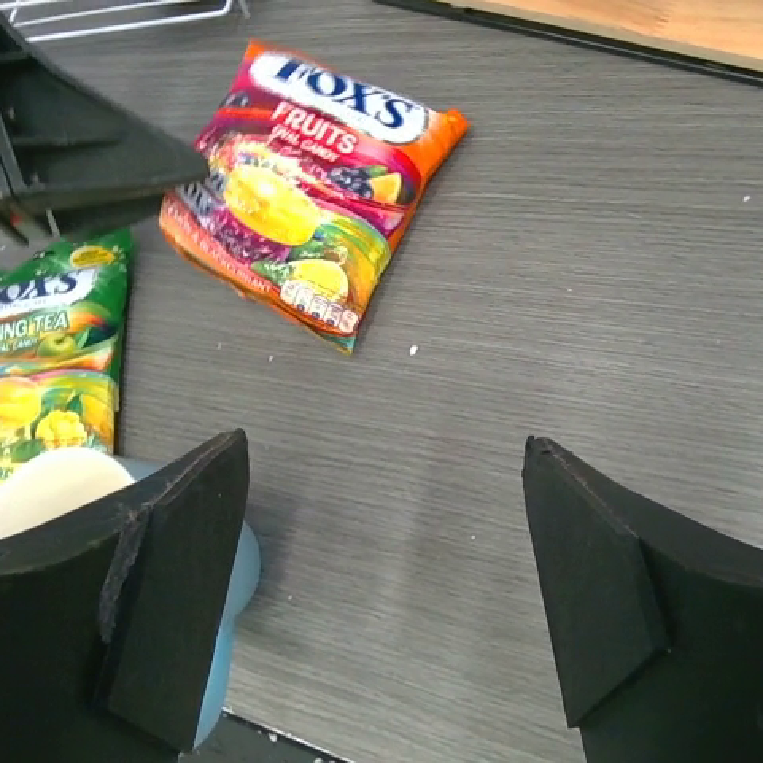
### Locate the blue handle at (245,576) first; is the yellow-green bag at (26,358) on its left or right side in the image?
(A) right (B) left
B

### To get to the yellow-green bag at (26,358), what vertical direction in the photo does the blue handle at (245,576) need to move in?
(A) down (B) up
B

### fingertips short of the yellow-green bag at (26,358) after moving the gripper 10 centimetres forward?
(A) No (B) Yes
B

